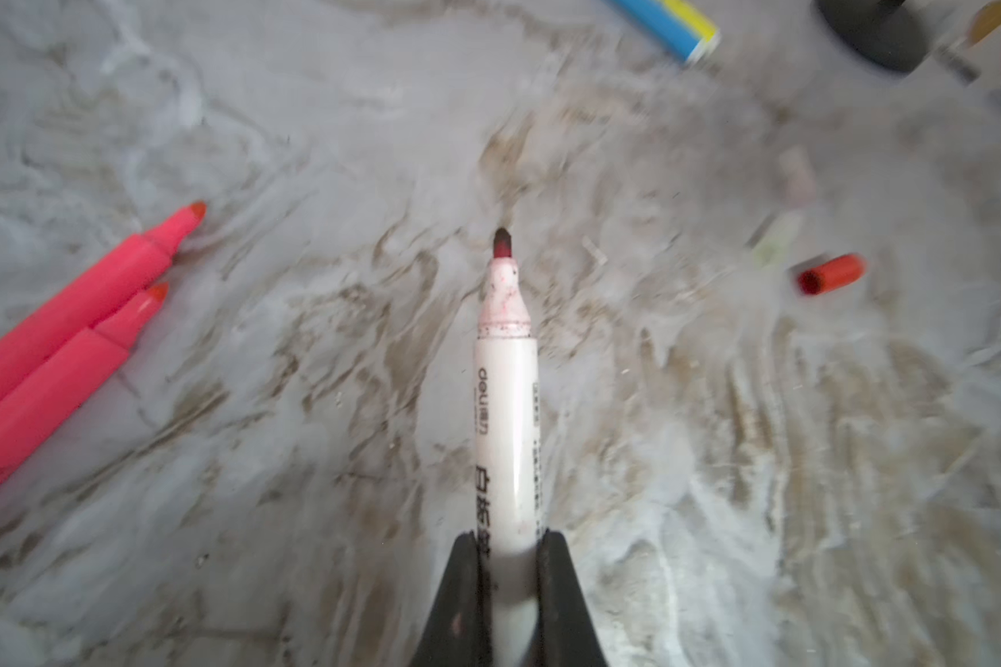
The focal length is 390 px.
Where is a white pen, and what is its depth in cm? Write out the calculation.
Position in the image: (508, 419)
Endpoints: (475, 448), (539, 447)
Span in the image = sqrt((539 - 475)^2 + (448 - 447)^2) = 64 px
Actual span ≈ 1.4 cm
Distance = focal length * actual span / span in the image = 390 * 1.4 / 64 = 8.5 cm
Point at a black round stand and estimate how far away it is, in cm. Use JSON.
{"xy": [868, 15], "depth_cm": 35.6}
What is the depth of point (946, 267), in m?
0.277
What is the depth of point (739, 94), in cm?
29.5
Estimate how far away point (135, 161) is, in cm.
17.0
